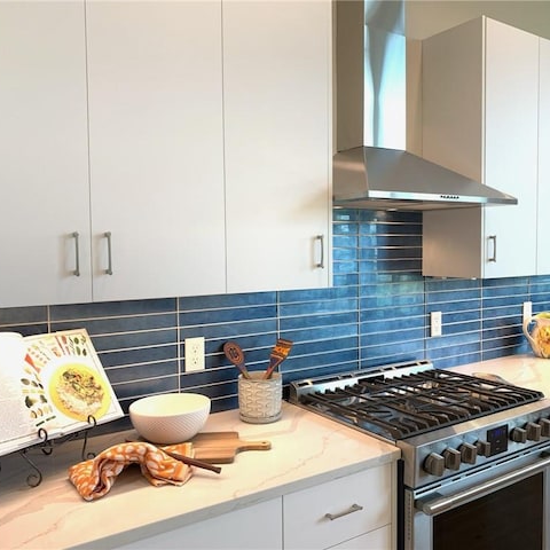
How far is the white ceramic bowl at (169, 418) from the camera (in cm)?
167.2
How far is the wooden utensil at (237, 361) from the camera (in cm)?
199.0
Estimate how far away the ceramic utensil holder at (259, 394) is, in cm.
190.7
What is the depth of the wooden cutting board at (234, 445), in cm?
166.8
